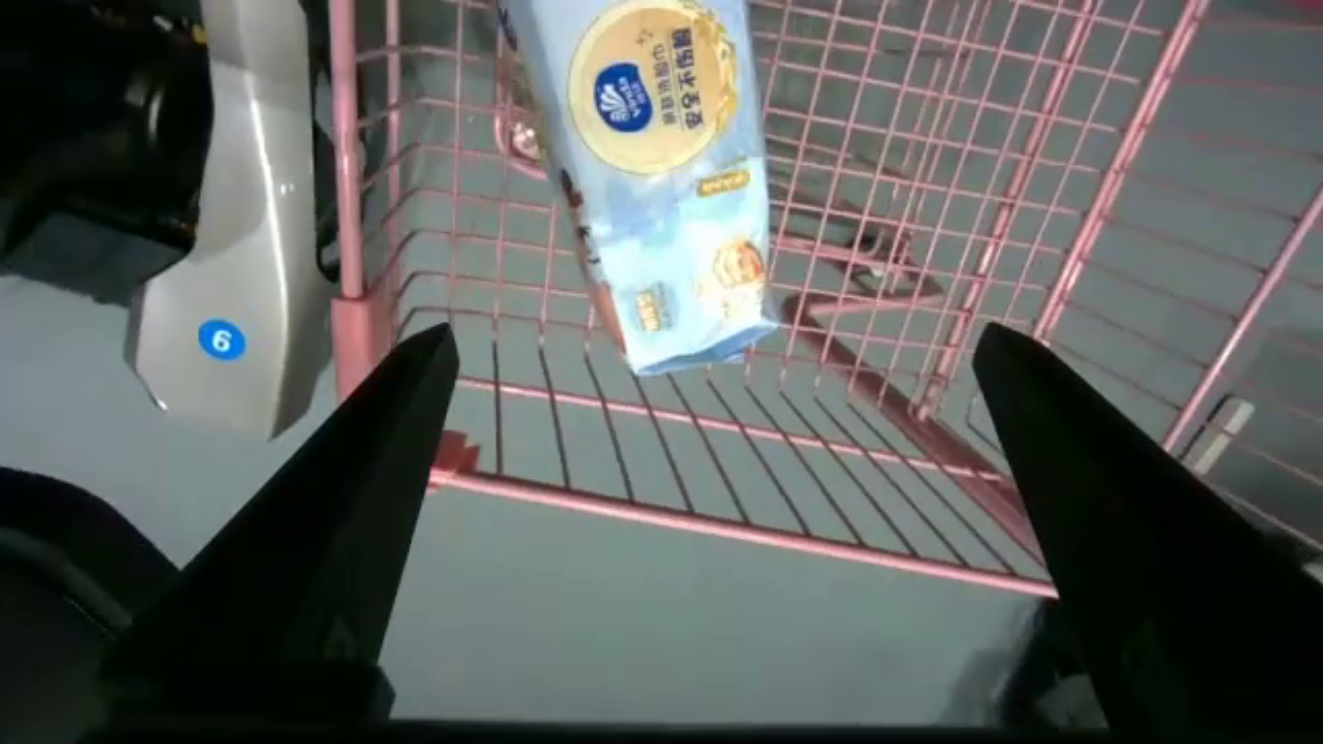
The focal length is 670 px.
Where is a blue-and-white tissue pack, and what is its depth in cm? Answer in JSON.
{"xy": [658, 182], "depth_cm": 24.2}
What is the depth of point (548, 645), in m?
1.364
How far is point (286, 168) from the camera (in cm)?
68.1
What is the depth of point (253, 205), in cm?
68.1
